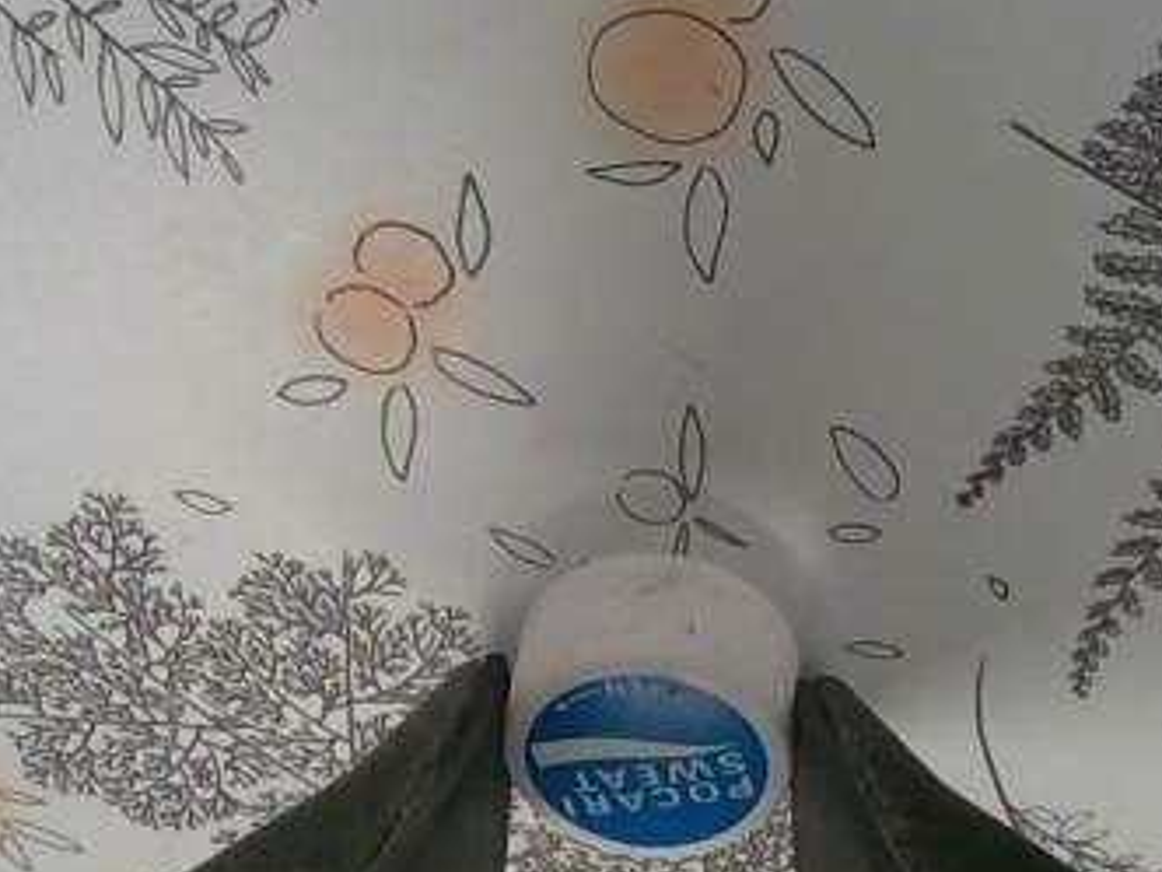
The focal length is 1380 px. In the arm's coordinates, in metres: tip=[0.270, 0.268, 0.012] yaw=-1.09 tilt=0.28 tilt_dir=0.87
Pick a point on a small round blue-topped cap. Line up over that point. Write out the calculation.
Small round blue-topped cap: at (645, 716)
Going straight down, the gripper lands at: (648, 693)
Error right in the image ≈ 0.001 m
Error up in the image ≈ 0.008 m
Image right, in the arm's axes = (cos(yaw), sin(yaw)) = (cos(-1.09), sin(-1.09)) = (0.462, -0.887)
Image up, in the arm's axes = (-sin(yaw), cos(yaw)) = (0.887, 0.462)
Move = error right * image right + error up * image up = 0.001 * (0.462, -0.887) + 0.008 * (0.887, 0.462) = (0.008, 0.003) m
New position = tip + move = (0.270, 0.268) + (0.008, 0.003) = (0.278, 0.271) m
Length of the move = sqrt(0.008^2 + 0.003^2) = 0.009 m
Already lined up (within 0.02 m)? 0.009 < 0.02, so yes
